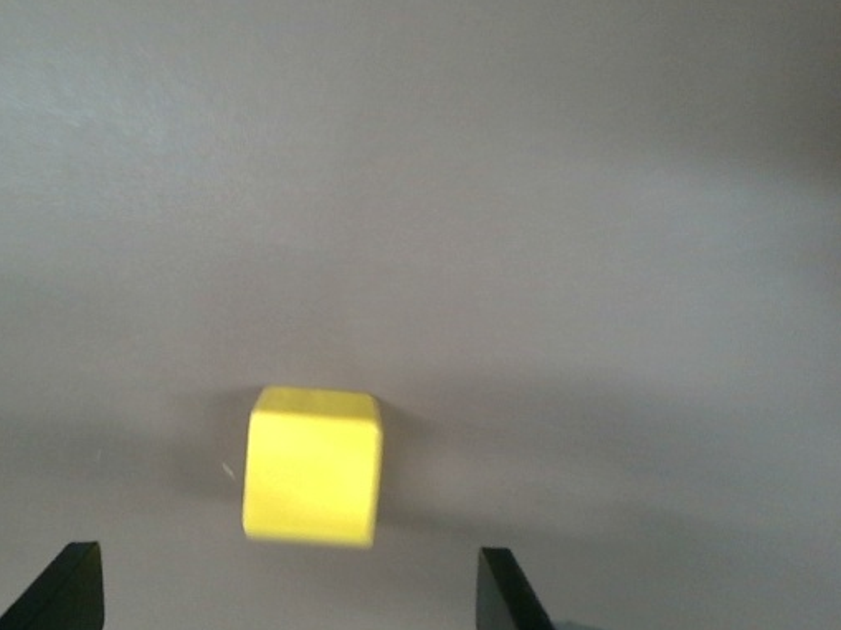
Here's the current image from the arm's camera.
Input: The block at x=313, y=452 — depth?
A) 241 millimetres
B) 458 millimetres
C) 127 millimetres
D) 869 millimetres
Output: A
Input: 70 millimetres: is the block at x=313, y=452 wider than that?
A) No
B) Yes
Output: A
